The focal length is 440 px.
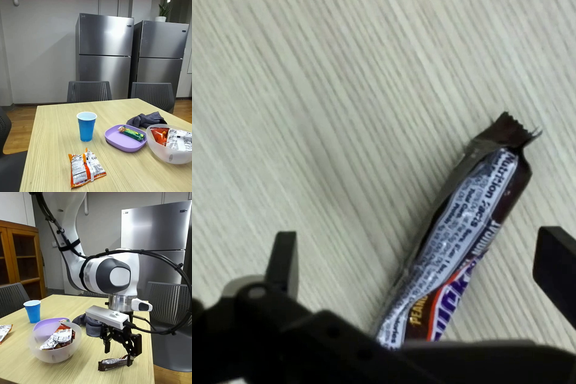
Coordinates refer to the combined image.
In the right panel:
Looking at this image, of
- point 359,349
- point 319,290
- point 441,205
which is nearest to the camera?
point 359,349

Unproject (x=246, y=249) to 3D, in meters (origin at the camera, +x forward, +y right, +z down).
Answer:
(0.211, -0.067, 0.029)

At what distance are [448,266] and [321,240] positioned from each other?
6.2 cm

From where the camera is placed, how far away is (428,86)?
204 mm

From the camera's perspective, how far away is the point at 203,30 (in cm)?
19.1

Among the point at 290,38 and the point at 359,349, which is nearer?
the point at 359,349

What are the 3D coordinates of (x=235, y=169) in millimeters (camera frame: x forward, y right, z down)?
(204, -70, -11)

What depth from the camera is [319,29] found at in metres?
0.196

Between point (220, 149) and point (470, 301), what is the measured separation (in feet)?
0.468

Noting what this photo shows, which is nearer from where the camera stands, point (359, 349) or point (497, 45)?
point (359, 349)

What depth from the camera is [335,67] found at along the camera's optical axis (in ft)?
0.653

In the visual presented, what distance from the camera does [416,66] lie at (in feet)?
0.662

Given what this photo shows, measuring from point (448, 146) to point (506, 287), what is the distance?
0.076 metres

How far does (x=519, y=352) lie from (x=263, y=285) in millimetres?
64

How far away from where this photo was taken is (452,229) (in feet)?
0.613

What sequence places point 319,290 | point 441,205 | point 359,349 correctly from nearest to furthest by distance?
point 359,349 < point 441,205 < point 319,290

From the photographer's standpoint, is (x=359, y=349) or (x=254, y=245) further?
(x=254, y=245)

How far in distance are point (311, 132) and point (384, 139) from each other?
3.4 cm

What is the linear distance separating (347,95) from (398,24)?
3.8 cm

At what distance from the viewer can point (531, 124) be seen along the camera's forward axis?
0.210 meters

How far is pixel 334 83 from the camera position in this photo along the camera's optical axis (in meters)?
0.200

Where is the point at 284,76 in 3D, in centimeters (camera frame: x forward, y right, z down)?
(19.8, -4.5, -5.2)

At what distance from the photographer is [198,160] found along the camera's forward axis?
0.202 metres
